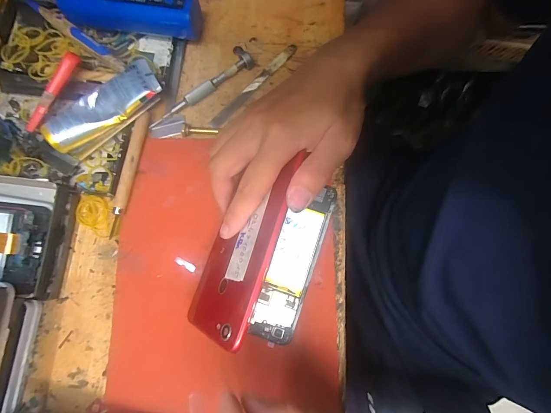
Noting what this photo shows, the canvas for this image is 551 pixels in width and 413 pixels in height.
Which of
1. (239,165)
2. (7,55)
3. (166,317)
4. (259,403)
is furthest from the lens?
(7,55)

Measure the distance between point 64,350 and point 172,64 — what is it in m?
0.291

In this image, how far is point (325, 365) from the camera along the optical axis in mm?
270

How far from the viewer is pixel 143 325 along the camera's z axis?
270 millimetres

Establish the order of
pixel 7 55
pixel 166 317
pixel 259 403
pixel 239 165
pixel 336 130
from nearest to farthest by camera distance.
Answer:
pixel 259 403, pixel 336 130, pixel 239 165, pixel 166 317, pixel 7 55

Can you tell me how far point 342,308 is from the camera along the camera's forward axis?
0.282 m

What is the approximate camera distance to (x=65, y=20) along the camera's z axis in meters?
0.298

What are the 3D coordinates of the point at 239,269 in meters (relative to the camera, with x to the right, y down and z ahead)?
(-0.026, 0.046, 0.220)

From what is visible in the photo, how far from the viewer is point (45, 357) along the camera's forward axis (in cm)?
26.7

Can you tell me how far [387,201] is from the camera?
0.438m

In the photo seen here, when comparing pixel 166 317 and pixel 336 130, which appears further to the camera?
pixel 166 317

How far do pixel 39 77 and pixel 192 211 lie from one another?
0.651ft

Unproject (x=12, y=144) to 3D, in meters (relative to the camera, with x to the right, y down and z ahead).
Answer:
(-0.249, -0.059, 0.282)

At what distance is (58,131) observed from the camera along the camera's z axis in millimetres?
273

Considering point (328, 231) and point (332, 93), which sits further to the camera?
point (328, 231)

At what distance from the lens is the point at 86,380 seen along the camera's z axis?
0.872ft

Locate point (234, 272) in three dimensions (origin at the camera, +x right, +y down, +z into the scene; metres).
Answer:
(-0.031, 0.049, 0.223)

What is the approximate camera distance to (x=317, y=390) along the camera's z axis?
10.29 inches

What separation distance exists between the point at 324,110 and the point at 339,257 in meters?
0.144

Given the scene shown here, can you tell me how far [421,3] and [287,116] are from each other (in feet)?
0.610

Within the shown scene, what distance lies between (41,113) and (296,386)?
33.6cm

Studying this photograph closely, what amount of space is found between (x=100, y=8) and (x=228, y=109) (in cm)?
14.6

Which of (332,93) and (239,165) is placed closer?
(332,93)
